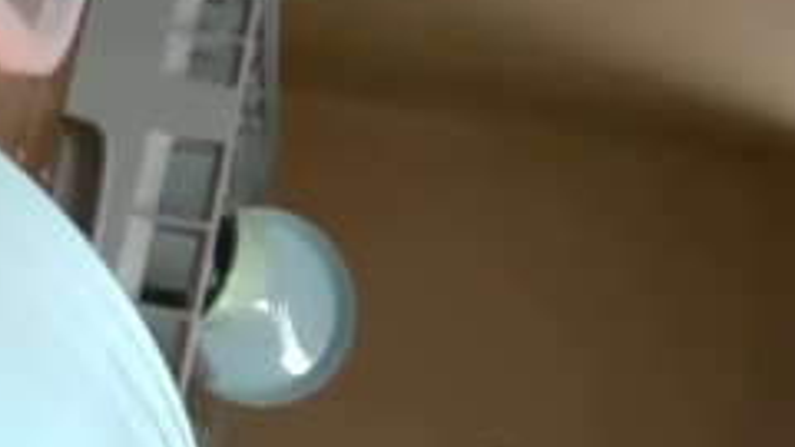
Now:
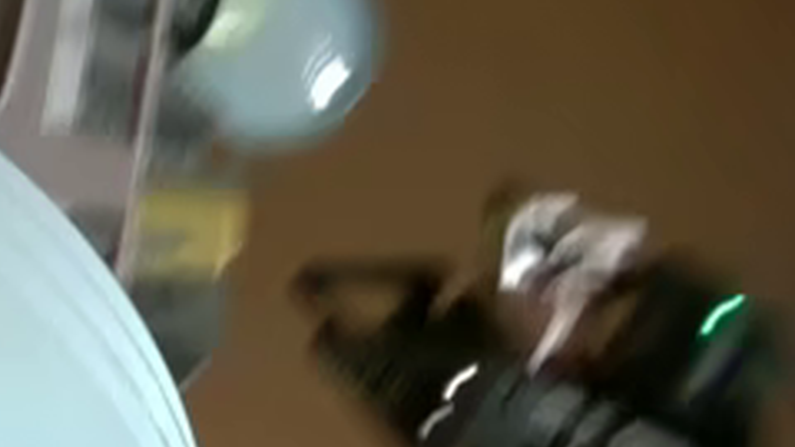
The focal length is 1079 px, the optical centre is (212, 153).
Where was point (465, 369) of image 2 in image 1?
out of view
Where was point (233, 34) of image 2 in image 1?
[230, 307]
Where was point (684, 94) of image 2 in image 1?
[629, 370]
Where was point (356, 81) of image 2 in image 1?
[332, 352]
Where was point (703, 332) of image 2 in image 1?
out of view
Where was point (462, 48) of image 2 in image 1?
[427, 320]
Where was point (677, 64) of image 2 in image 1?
[622, 342]
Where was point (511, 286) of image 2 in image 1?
out of view
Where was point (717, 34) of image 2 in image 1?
[656, 316]
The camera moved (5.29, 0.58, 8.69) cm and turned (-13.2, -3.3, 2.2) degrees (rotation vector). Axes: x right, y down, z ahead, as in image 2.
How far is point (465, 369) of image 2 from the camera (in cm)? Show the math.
Match in image 1: out of view, so can't triangulate
Depth: about 46.5 cm
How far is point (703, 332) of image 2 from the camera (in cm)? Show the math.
Match in image 1: out of view, so can't triangulate
Depth: about 49.4 cm
